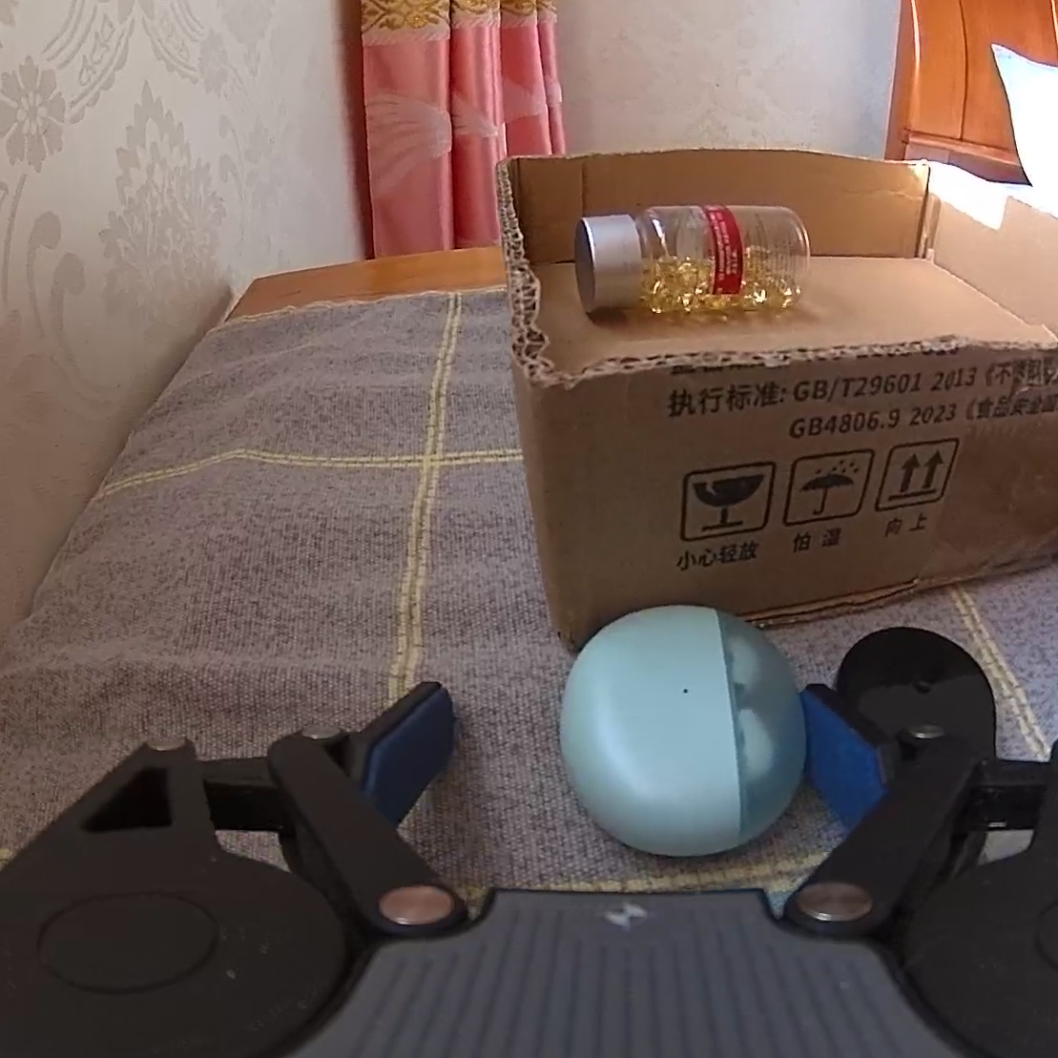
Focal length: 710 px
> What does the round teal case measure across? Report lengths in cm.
4.8 cm
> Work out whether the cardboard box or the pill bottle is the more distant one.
the pill bottle
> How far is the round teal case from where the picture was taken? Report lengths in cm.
13.1 cm
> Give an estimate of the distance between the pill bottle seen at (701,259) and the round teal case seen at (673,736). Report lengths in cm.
20.2 cm
